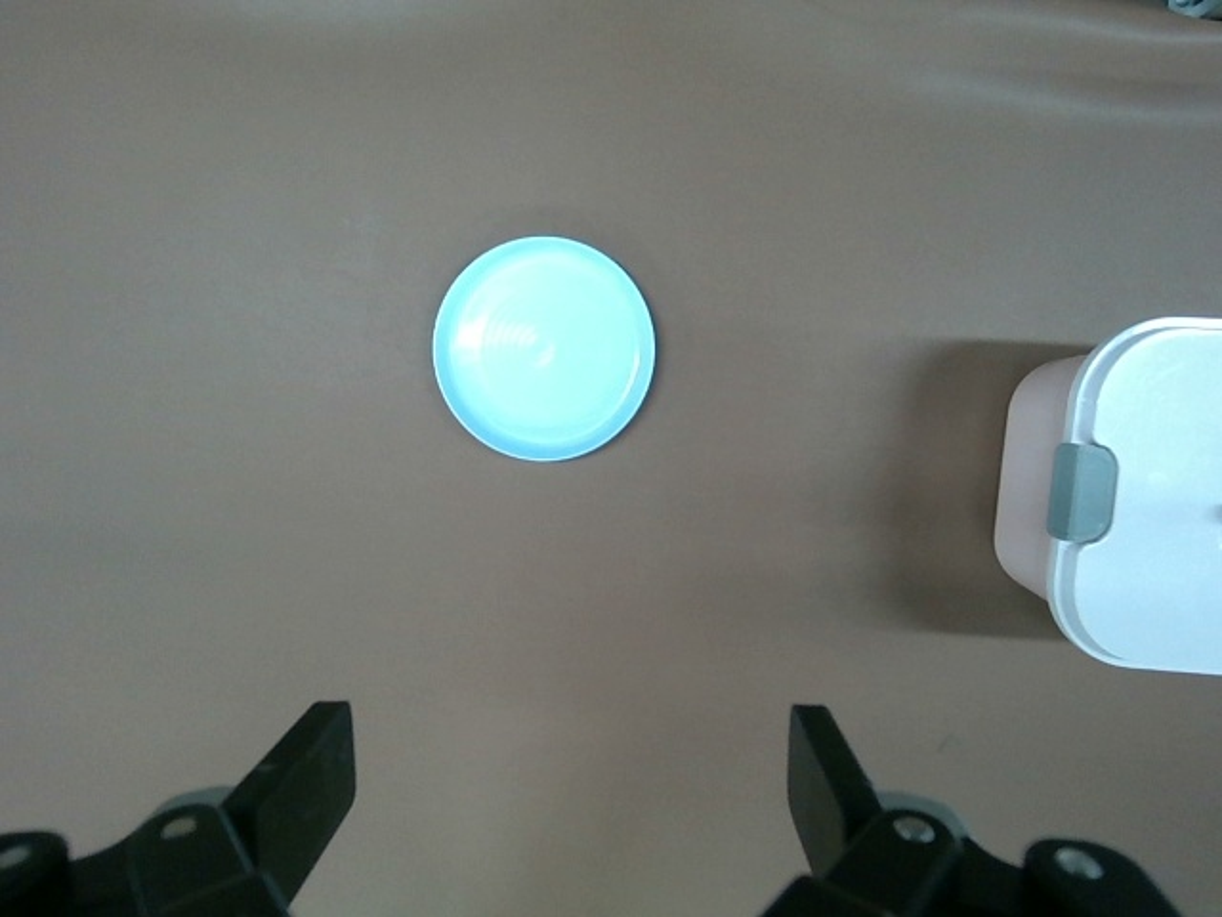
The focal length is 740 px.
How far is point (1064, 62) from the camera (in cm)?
60.5
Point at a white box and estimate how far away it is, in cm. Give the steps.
Pixel: (1148, 497)
Opposite edges: (1107, 339), (1107, 663)
Apparent span = 663 - 339 = 324 px
Actual span ≈ 22.0 cm
Distance from the camera = focal length * actual span / apparent span = 740 * 22.0 / 324 = 50.2 cm
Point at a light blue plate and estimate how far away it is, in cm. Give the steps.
Pixel: (547, 350)
Opposite edges: (544, 237), (544, 461)
Apparent span = 461 - 237 = 224 px
Actual span ≈ 18.6 cm
Distance from the camera = focal length * actual span / apparent span = 740 * 18.6 / 224 = 61.4 cm
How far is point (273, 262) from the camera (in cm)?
62.9
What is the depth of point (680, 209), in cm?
62.0
